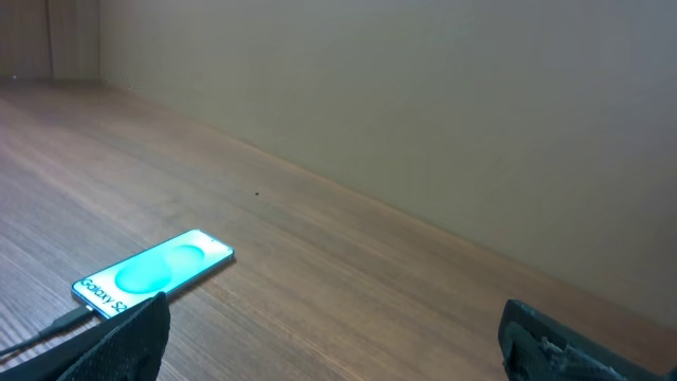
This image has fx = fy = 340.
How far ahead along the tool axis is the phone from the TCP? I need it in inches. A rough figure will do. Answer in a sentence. Only counting the approach direction, the phone is forward of the fingertip plane by 8 inches.
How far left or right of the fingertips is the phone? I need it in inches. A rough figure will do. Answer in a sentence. Laterally, the phone lies away from the gripper tips by 7 inches to the left.
